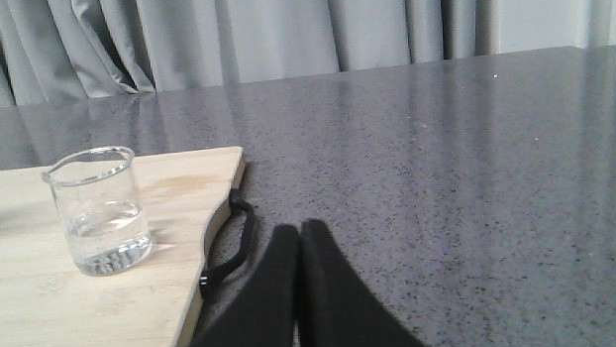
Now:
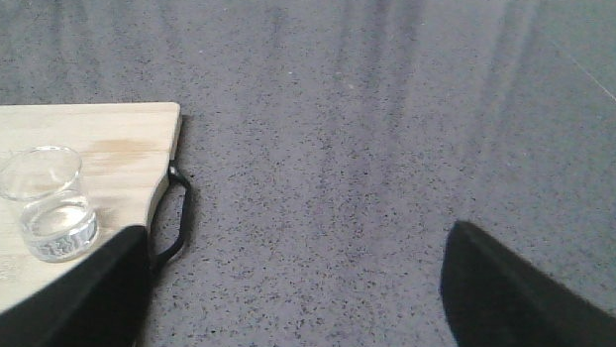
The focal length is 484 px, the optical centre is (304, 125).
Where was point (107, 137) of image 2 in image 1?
[169, 176]
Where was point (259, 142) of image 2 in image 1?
[328, 175]
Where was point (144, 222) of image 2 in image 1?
[200, 236]
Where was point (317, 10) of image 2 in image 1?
[380, 79]
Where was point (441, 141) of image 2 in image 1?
[539, 158]
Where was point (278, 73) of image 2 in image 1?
[345, 124]
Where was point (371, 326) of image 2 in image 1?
[488, 333]
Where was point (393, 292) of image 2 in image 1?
[511, 297]
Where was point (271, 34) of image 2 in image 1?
[335, 99]
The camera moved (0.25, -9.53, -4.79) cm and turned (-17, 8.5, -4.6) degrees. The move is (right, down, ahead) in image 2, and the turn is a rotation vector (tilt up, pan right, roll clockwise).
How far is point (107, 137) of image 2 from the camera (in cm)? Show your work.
In image 1: (169, 176)
Lens distortion: small
With the camera's turn undone = (169, 176) rotated by (17, -8.5, 4.6) degrees = (86, 15)
Shift in y = 15 - 137 = -122 px
Pixels from centre = 15 - 125 = -110 px
Depth = (focal length * move down - pixels from centre * move ahead) / shift = (484 * (-9.53) - (-110) * (-4.79)) / (-122) = (-4612.52 - 526.9) / (-122) = -5139.42 / (-122) = 42.1 cm
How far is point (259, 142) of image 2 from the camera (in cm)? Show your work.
In image 1: (328, 175)
Lens distortion: small
With the camera's turn undone = (328, 175) rotated by (17, -8.5, 4.6) degrees = (257, 29)
Shift in y = 29 - 142 = -113 px
Pixels from centre = 29 - 125 = -96 px
Depth = (focal length * move down - pixels from centre * move ahead) / shift = (484 * (-9.53) - (-96) * (-4.79)) / (-113) = (-4612.52 - 459.84) / (-113) = -5072.36 / (-113) = 44.9 cm
